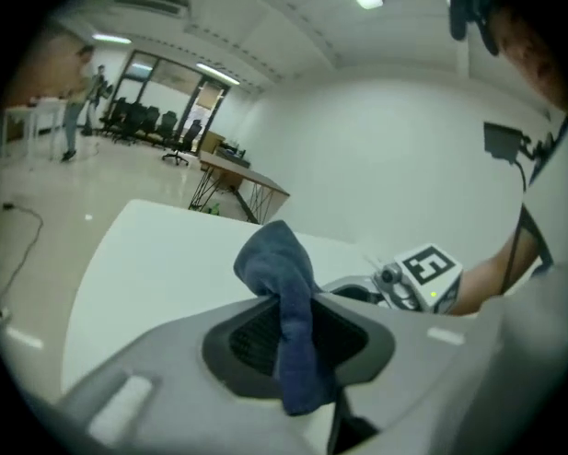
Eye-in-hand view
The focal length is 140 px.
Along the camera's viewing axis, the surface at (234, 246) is 314 millimetres out.
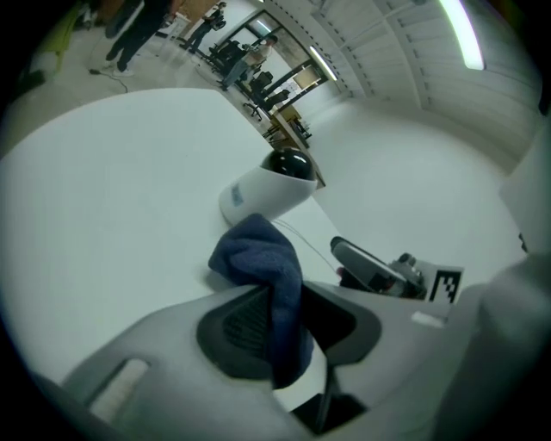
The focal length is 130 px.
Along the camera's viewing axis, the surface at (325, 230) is 486 millimetres out.
